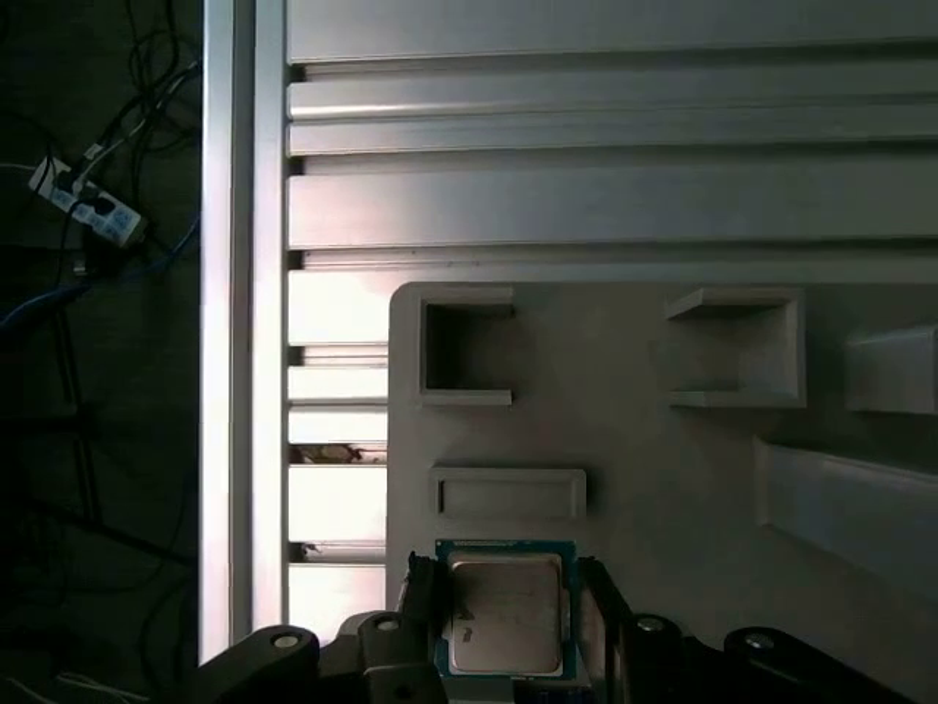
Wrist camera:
From one end to the other, the long low rectangular block @ (509,495) is roughly 5.6 cm.
The distance between the lens and the long low rectangular block @ (509,495) is 21.5 cm.
The long low rectangular block @ (509,495) is approximately 1.9 cm in width.
Depth comparison of the pale grey moulded fixture tray @ (674,500) and the cpu @ (506,613): the farther is the pale grey moulded fixture tray.
The vector from the cpu @ (506,613) to the long low rectangular block @ (509,495) has a length of 7.0 cm.
